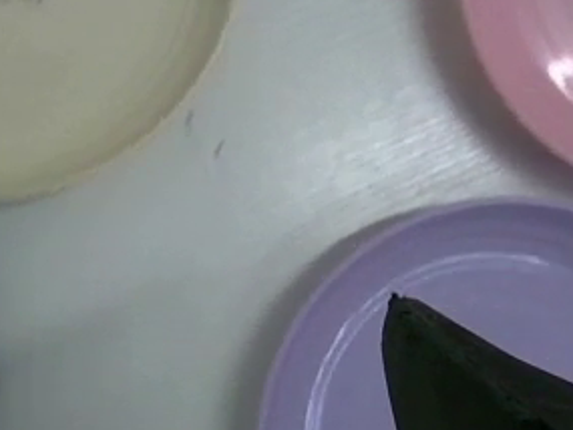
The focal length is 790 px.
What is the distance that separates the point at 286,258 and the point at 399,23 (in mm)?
108

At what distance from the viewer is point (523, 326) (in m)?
0.339

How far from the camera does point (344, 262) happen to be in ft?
1.029

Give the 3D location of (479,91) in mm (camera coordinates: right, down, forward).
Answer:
(79, -51, 338)

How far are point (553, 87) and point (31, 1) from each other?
218 mm

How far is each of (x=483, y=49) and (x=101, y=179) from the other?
162mm

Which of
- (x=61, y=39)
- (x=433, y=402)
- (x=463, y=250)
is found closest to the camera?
(x=433, y=402)

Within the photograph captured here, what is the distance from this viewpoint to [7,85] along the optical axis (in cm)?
31.2

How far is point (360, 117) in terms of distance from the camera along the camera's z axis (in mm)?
332

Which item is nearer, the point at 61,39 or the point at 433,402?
the point at 433,402

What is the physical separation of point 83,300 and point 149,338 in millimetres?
32

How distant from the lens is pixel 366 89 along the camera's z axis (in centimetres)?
33.3

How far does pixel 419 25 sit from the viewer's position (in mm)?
335

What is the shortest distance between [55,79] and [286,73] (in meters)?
0.095

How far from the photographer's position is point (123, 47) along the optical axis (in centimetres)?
31.8

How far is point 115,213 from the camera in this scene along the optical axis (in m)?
0.320

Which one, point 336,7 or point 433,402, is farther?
point 336,7

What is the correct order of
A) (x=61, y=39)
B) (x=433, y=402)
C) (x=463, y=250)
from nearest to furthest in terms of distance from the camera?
1. (x=433, y=402)
2. (x=61, y=39)
3. (x=463, y=250)

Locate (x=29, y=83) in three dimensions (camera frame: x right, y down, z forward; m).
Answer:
(-0.106, -0.054, 0.313)

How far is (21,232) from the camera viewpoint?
315 millimetres

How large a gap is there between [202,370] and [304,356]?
43 mm

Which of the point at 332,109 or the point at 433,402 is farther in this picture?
the point at 332,109

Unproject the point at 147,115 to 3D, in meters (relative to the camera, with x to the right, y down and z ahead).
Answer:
(-0.057, -0.041, 0.319)
